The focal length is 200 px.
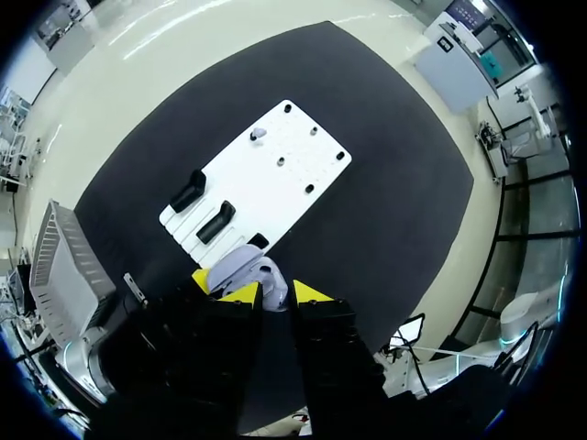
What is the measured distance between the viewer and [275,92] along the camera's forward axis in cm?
30.9

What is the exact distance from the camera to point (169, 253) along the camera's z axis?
0.858ft

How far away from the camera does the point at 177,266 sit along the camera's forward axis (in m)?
0.261

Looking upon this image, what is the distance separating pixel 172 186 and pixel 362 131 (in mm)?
348

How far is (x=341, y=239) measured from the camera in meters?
0.297

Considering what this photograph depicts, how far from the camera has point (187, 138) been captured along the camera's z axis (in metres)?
0.282

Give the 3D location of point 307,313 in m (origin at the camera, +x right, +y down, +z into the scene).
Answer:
(0.013, 0.051, 0.089)

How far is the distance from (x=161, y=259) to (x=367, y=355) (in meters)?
0.301

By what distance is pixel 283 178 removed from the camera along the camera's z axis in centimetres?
28.9

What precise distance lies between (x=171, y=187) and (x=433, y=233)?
513mm

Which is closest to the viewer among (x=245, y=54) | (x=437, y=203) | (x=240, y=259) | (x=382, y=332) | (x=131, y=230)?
(x=240, y=259)

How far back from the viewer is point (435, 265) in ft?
1.050

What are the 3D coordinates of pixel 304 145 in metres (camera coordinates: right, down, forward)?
(0.036, -0.111, 0.299)

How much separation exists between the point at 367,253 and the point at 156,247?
346 millimetres

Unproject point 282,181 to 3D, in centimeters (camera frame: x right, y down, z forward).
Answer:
(-0.1, -4.8, 28.8)

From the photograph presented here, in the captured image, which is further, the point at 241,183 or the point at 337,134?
the point at 337,134

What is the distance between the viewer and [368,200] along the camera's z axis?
1.015 ft

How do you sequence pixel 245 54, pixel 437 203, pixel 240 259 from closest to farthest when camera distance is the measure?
pixel 240 259, pixel 245 54, pixel 437 203

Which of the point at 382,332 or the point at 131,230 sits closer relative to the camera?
the point at 131,230

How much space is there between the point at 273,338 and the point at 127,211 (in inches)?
12.86

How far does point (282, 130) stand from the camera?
0.296 meters

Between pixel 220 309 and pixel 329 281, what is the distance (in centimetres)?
23.3

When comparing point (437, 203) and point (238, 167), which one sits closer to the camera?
point (238, 167)
